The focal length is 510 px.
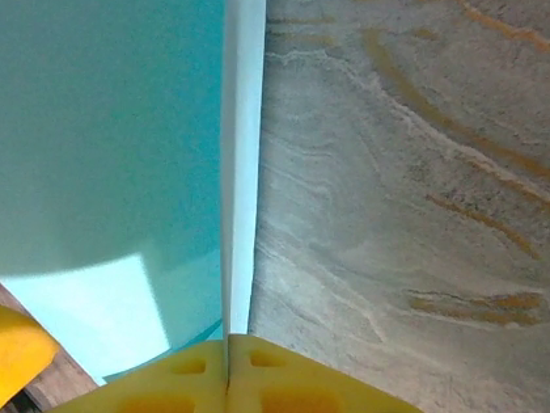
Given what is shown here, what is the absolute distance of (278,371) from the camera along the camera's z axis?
79 millimetres

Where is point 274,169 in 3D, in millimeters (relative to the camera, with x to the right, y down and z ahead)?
(0, -8, 111)

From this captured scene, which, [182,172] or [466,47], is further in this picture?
[182,172]

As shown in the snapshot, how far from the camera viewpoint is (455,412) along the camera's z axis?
104 mm

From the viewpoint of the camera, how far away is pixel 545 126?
7.4cm

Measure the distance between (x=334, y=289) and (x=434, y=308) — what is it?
0.022m

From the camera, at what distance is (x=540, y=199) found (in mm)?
79

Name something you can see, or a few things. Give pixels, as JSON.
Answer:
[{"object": "paper plane", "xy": [64, 118]}]

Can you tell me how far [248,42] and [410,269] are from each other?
0.172 ft

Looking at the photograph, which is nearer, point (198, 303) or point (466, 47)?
point (466, 47)

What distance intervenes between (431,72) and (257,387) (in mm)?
54

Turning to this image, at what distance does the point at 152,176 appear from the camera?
0.114m

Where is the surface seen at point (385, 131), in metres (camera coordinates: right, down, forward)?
(0.019, -0.013, 0.090)

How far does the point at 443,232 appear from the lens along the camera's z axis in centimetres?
9.1

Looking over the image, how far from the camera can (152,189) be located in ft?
0.381

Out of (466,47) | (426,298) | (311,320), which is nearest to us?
(466,47)

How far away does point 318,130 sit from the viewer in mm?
100
